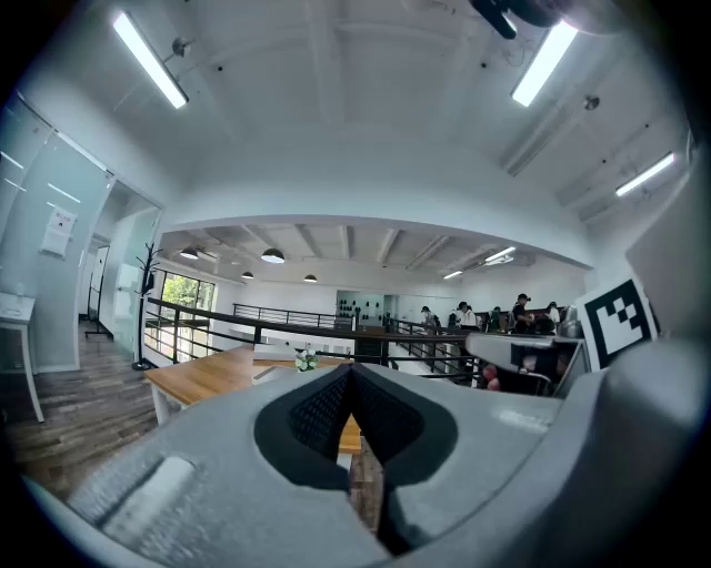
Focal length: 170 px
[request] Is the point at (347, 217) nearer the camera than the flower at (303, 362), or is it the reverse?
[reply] I'd say the flower at (303, 362).
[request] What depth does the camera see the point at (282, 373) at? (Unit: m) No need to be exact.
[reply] The camera is 0.92 meters from the point at (282, 373).
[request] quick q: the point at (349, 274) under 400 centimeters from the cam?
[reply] No
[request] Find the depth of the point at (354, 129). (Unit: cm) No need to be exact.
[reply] Depth: 207 centimeters.
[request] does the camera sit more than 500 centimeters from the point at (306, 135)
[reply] No
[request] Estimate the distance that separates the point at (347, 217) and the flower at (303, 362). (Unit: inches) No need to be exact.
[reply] The distance is about 60 inches.
